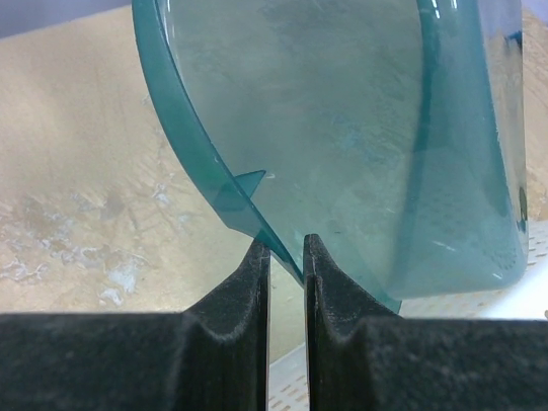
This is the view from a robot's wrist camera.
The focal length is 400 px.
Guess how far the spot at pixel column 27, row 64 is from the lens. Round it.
13 in
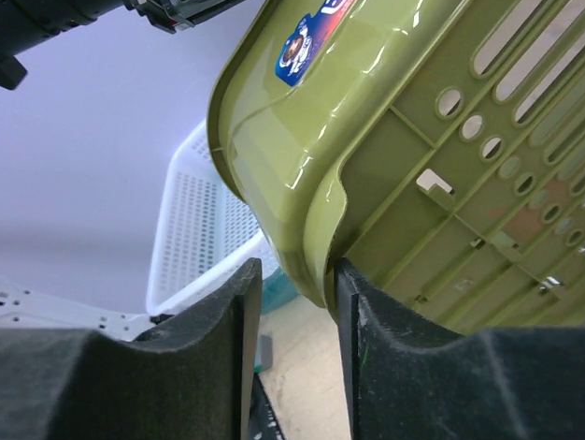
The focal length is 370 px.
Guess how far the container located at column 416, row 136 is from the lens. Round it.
5 in
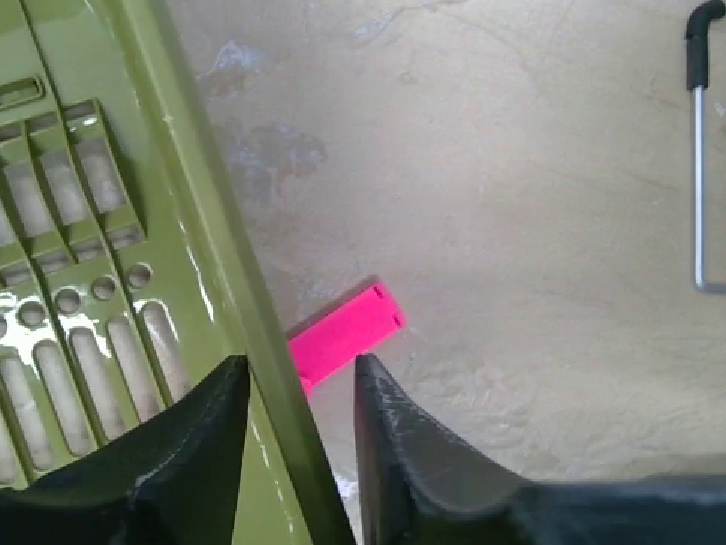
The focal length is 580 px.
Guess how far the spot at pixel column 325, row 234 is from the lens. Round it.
11 in
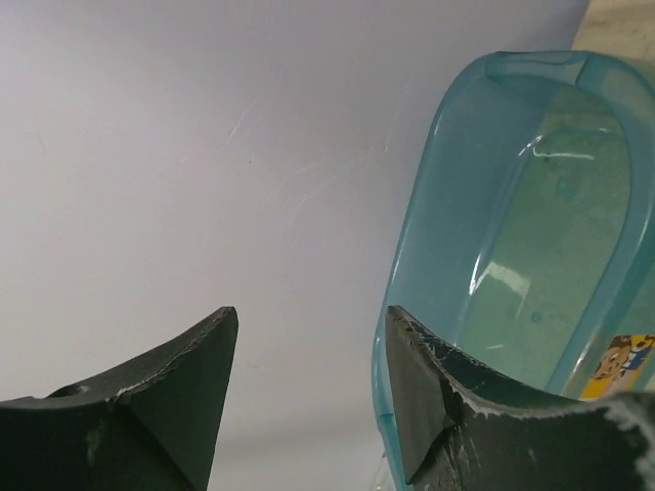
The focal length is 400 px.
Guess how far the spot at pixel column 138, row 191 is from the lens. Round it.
15 in
